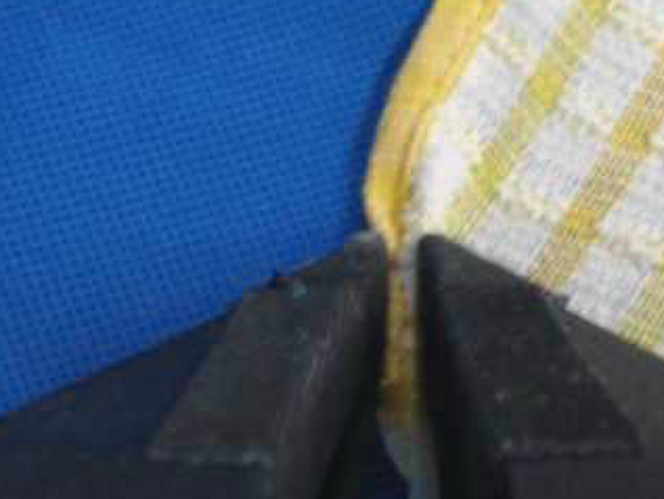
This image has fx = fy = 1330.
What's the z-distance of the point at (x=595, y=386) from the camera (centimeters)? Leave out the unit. 10.8
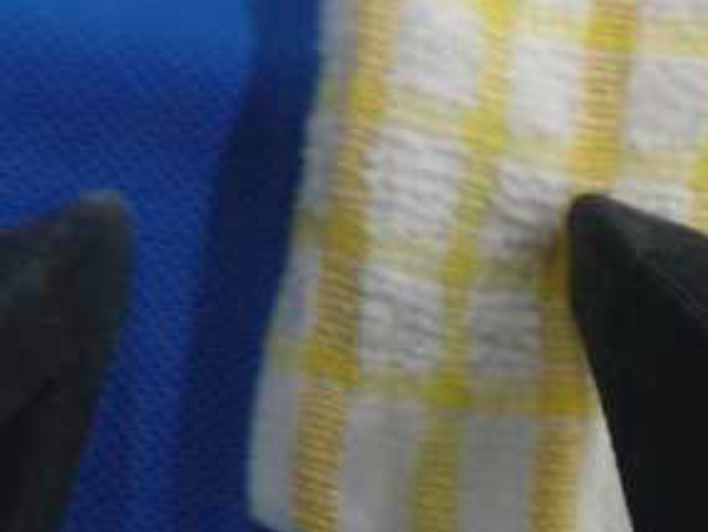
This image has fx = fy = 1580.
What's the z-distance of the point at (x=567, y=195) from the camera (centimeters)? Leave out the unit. 16.7
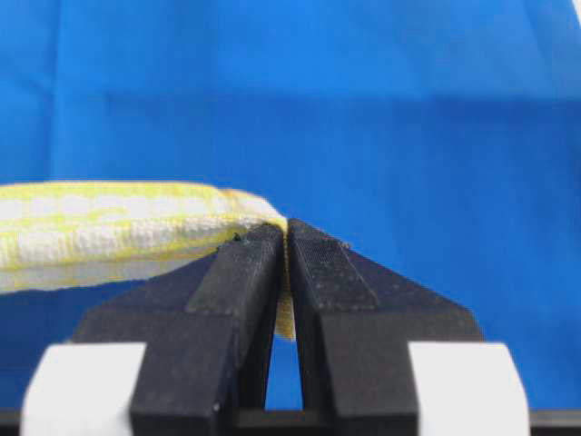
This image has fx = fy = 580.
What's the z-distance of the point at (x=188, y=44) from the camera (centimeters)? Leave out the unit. 30.3
